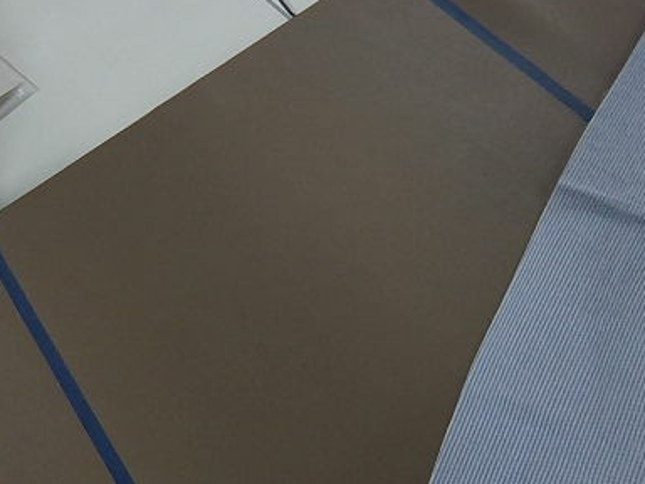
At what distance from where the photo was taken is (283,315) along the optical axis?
0.522 metres

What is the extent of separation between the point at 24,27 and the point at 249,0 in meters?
0.253

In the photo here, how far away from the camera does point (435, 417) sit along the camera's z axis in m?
0.476

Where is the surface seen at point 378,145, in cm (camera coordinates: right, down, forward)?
(4.1, -7.1, 58.0)

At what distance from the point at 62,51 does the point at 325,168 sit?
40.2 cm

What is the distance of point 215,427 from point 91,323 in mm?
122

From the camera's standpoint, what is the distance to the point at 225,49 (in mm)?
795

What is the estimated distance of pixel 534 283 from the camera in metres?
0.510

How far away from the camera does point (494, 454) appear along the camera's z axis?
0.461 meters

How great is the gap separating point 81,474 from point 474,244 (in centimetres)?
29.8

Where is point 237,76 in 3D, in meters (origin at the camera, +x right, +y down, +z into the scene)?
(-0.068, -0.133, 0.632)

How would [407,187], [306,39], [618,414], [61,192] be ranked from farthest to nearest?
[306,39] > [61,192] > [407,187] > [618,414]

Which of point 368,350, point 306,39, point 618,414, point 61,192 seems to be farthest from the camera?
point 306,39

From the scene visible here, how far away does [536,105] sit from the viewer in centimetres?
57.9

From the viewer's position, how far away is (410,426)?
0.475 meters

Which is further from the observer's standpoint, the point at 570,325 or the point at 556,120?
the point at 556,120

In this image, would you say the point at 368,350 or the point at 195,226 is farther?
the point at 195,226

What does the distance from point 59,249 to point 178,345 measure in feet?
0.420

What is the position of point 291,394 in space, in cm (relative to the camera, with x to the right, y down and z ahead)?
(-2.0, 9.7, 49.4)

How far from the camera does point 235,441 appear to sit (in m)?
0.483

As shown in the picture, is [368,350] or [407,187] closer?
[368,350]

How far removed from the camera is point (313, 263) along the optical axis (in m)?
0.539

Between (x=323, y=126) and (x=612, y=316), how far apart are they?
9.67 inches
